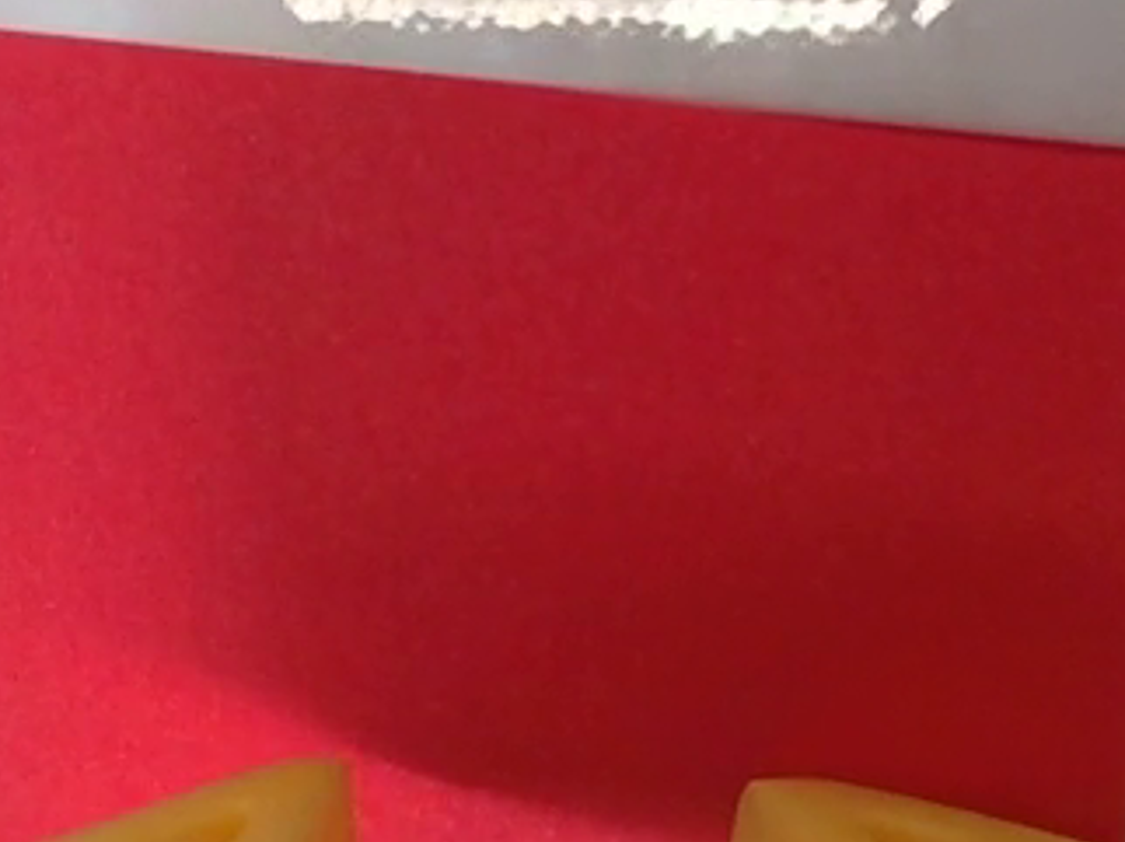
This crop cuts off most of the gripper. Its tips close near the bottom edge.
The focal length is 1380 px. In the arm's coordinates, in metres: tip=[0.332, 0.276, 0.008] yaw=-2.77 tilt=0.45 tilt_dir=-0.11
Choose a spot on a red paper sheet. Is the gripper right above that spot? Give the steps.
Red paper sheet: at (578, 462)
Where the gripper would land: (580, 807)
Offset right in the image ~ 0.000 m
Offset up in the image ~ 0.026 m
Image right, in the arm's axes = (cos(yaw), sin(yaw)) = (cos(-2.77), sin(-2.77)) = (-0.932, -0.363)
Image up, in the arm's axes = (-sin(yaw), cos(yaw)) = (0.363, -0.932)
Move = offset right * image right + offset up * image up = 0.000 * (-0.932, -0.363) + 0.026 * (0.363, -0.932) = (0.009, -0.024) m
New position = tip + move = (0.332, 0.276) + (0.009, -0.024) = (0.341, 0.252) m
Length of the move = sqrt(0.009**2 + (-0.024)**2) = 0.026 m
Lined up (within 0.02 m)? 0.026 >= 0.02, so no
